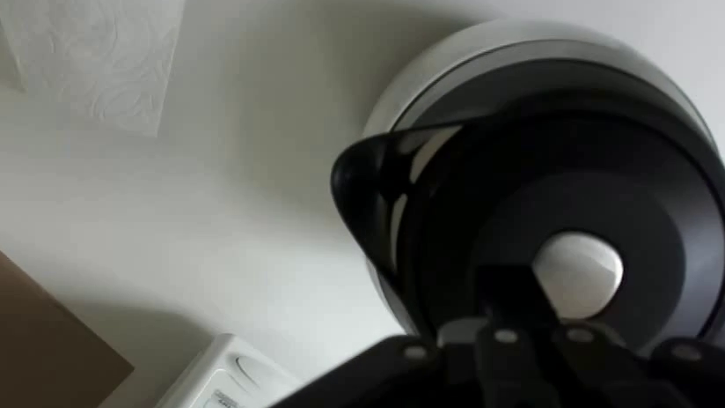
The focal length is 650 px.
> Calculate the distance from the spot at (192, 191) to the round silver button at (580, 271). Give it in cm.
30.5 centimeters
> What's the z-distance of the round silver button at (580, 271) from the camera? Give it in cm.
18.5 centimeters
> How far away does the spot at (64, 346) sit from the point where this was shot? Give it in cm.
46.1 centimeters
